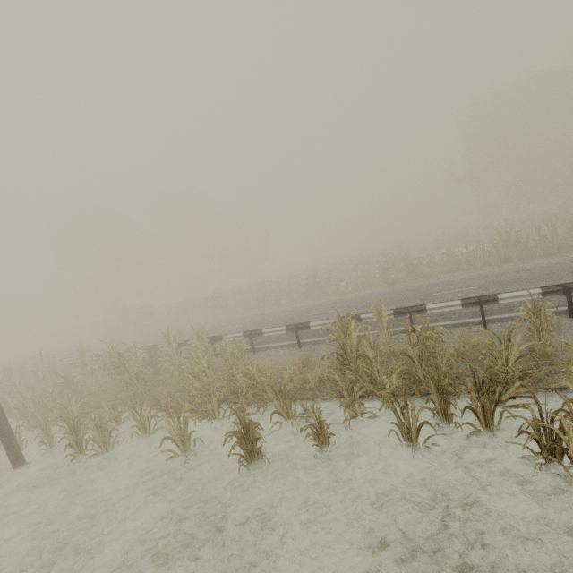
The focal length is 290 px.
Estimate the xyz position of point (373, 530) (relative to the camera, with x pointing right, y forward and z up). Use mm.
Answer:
(1345, 4414, -3759)

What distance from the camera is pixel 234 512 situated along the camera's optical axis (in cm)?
539

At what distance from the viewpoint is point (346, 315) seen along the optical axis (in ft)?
23.1

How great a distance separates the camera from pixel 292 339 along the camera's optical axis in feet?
38.8

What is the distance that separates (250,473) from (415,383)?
4.19m

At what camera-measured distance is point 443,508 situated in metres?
4.46

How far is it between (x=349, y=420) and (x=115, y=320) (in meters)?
31.1

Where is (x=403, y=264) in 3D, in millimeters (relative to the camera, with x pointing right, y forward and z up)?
(7978, 19562, 1498)

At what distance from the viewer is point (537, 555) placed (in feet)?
11.8

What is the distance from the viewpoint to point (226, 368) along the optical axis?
7.25m

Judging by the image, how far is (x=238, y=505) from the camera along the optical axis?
553 centimetres

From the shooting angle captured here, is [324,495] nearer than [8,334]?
Yes

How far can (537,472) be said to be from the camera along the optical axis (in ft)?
15.3

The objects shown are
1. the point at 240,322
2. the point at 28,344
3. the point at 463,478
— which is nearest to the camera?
the point at 463,478

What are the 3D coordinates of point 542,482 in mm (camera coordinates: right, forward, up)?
(4001, 4484, -3062)

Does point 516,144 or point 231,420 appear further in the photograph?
point 516,144

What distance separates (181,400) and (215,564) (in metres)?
4.64

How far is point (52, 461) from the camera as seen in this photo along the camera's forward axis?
870 centimetres

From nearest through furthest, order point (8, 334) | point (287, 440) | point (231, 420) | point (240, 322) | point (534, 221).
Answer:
point (287, 440) → point (231, 420) → point (240, 322) → point (534, 221) → point (8, 334)

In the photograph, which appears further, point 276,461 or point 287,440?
point 287,440
